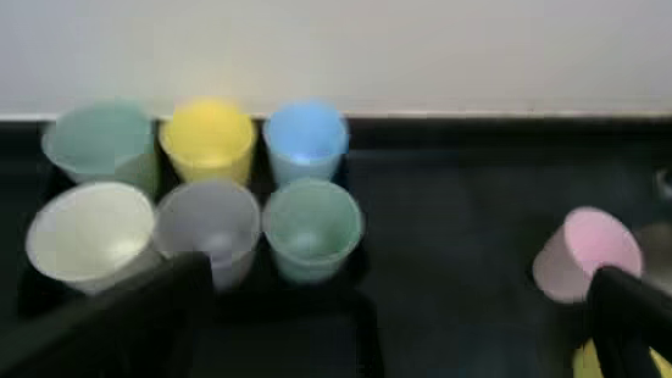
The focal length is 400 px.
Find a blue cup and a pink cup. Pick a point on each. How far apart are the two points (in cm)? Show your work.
Blue cup: pixel (305, 129), depth ≈ 40.4 cm
Pink cup: pixel (592, 243), depth ≈ 38.9 cm
Gap across the image ≈ 30.7 cm
Depth gap = 40.4 - 38.9 = 1.5 cm
Distance = √(gap across the image² + depth gap²) = √(30.7² + 1.5²) = 30.7 cm
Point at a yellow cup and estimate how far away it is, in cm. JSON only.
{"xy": [207, 134], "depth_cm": 37.7}
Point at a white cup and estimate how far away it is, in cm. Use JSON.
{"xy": [88, 244], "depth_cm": 28.9}
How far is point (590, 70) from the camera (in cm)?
46.4
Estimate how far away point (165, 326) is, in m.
0.088
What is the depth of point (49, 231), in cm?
28.0
